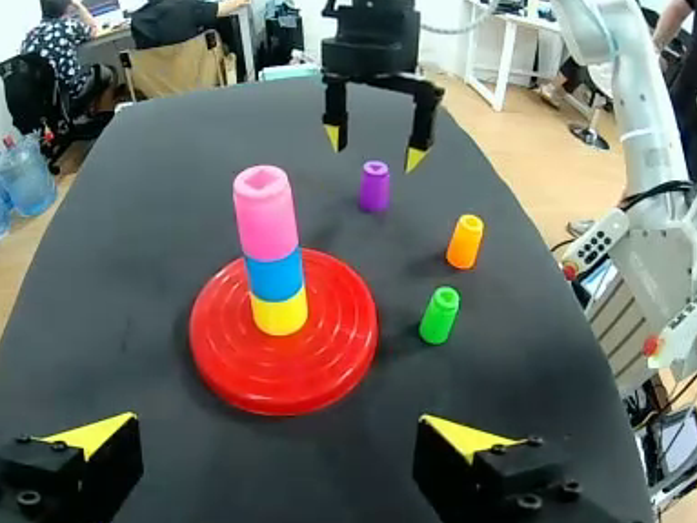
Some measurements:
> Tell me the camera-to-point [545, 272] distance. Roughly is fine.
Around 42 centimetres.
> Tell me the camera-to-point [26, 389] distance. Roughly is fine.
Around 27 centimetres.
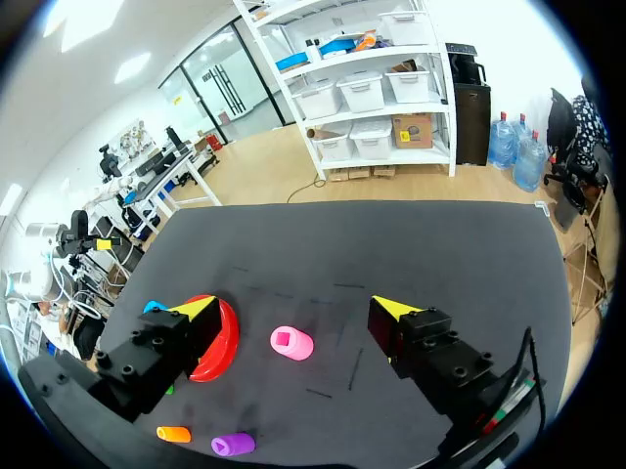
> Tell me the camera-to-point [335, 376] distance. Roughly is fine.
Around 21 centimetres.
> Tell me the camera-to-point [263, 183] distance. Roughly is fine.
Around 212 centimetres.
